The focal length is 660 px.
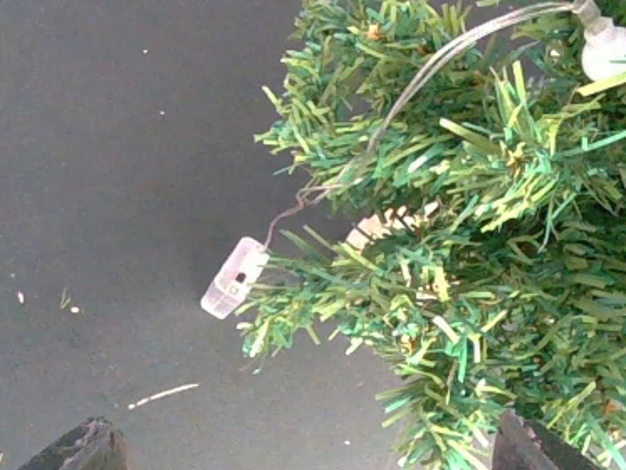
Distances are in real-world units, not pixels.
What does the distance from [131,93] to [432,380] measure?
1.077 ft

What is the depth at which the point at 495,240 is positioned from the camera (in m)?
0.190

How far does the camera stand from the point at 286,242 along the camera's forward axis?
433 millimetres

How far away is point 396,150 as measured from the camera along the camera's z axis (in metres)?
0.184

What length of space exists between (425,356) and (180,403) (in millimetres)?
246

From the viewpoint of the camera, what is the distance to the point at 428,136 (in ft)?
0.582

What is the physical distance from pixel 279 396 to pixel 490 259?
9.81 inches

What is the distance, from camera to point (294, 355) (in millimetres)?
414

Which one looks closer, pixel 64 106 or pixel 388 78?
pixel 388 78

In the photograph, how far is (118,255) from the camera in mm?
407

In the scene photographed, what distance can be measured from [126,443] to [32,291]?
10.6 centimetres

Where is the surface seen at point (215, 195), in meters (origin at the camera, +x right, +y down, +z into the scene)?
(-0.063, -0.026, 0.431)

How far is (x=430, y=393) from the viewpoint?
0.179 metres

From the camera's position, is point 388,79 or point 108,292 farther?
point 108,292

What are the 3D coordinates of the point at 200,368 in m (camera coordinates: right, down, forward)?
(-0.068, 0.081, 0.400)

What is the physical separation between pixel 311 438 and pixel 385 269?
0.241 metres

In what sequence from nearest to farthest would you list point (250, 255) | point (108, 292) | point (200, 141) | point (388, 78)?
point (388, 78) < point (250, 255) < point (108, 292) < point (200, 141)

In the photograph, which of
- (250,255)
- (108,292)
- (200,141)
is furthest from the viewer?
(200,141)

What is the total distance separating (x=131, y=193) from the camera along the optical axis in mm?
419

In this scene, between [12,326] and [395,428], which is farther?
[395,428]

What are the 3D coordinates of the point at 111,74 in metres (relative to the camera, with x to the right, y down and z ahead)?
(-0.135, -0.107, 0.438)

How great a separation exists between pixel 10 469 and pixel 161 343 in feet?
0.346

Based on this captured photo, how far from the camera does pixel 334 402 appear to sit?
1.352 feet
